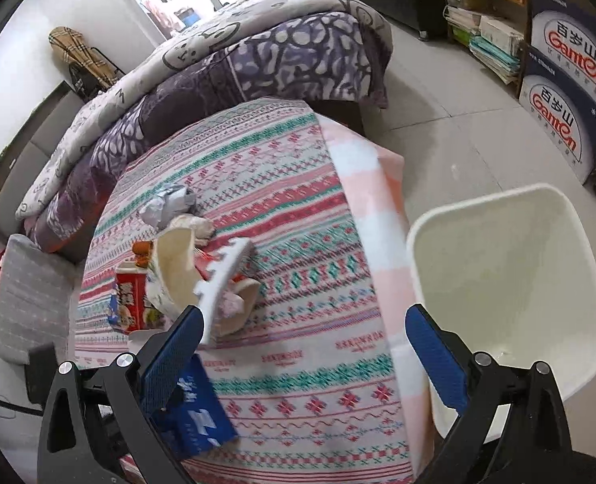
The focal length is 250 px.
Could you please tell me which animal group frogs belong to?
Frogs are amphibians.
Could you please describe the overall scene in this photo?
A pair of black gripper arms with blue pads reaches over a cloth-covered surface holding a small pile of crumpled and discarded-looking items. A pale, empty plastic container stands to the right. Behind them are a bed with patterned bedding, a tiled floor and some stacked boxes.
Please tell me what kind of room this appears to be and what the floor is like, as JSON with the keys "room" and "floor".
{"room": "bedroom", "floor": "light-coloured tiles"}
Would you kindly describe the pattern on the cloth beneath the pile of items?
It has woven-looking bands of geometric motifs and zigzags in red, green and grey.
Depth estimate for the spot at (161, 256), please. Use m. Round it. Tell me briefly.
Roughly 0.19 metres from the viewpoint.
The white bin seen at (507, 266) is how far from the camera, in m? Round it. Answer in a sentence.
The camera is 0.23 metres from the white bin seen at (507, 266).
